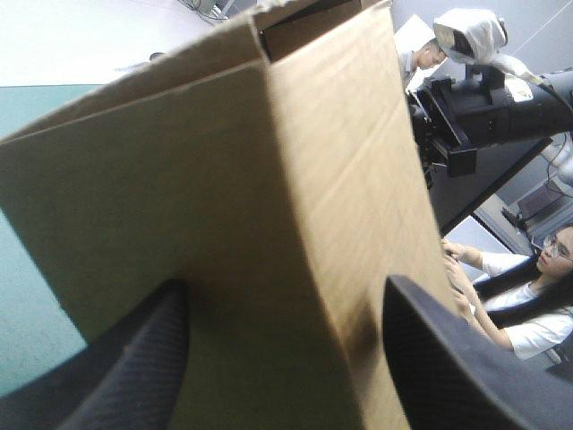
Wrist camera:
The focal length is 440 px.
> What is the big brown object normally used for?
It is used for storing, packing or shipping things.
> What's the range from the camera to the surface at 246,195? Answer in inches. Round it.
roughly 4 in
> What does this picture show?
A brown cardboard box fills most of a wrist camera's view, with dark blurry gripper fingers in front, and a black robot arm and people in the background.
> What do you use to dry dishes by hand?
A dish towel
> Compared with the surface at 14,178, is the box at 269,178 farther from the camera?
no
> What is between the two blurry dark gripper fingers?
Part of the cardboard box
